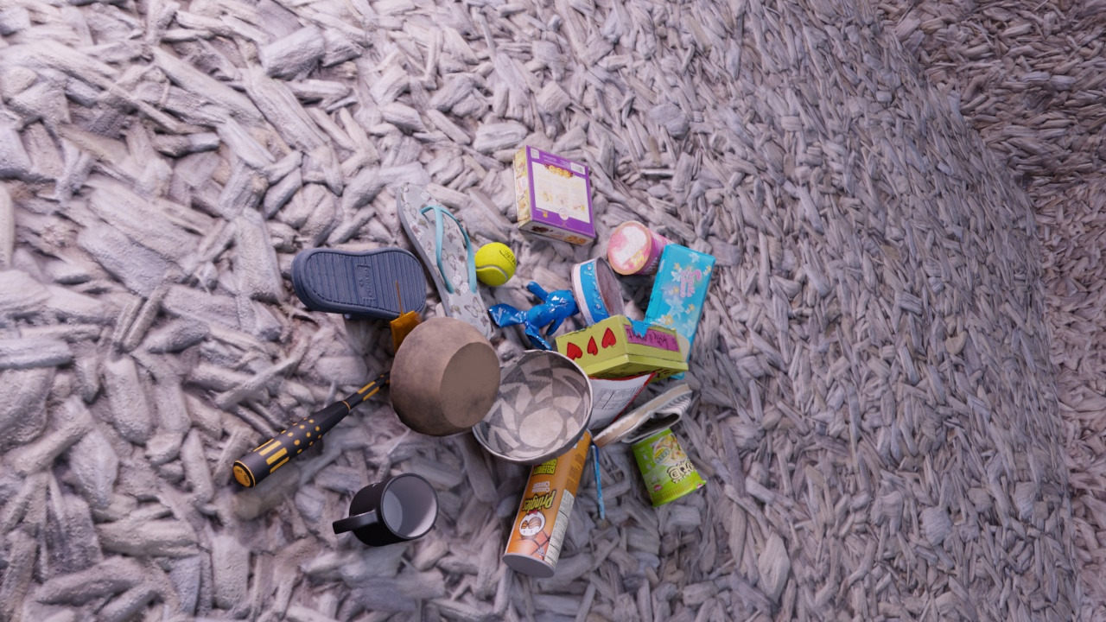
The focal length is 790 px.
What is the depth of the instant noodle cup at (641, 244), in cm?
144.6
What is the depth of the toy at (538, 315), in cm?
125.7
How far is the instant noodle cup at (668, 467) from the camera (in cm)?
130.3
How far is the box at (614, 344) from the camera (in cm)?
125.6
